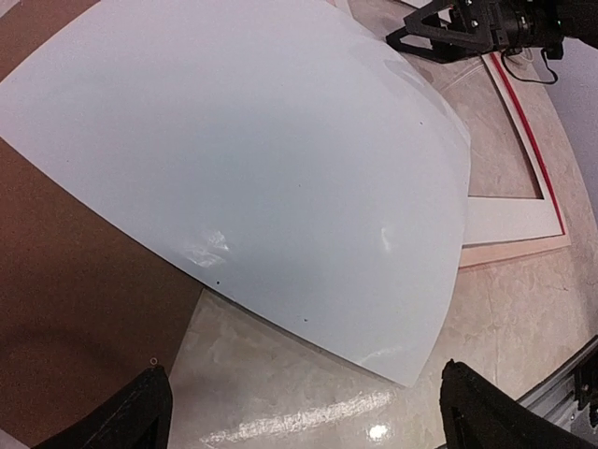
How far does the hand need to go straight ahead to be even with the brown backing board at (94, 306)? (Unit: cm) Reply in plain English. The forward distance from the fingertips along the gripper's pointing direction to the brown backing board at (94, 306) is 6.3 centimetres.
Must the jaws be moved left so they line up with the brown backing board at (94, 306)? Yes.
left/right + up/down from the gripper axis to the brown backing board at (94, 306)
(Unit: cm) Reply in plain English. The in-plane displacement from the gripper axis to the brown backing board at (94, 306) amounts to 11.9 centimetres to the left and 2.6 centimetres down.
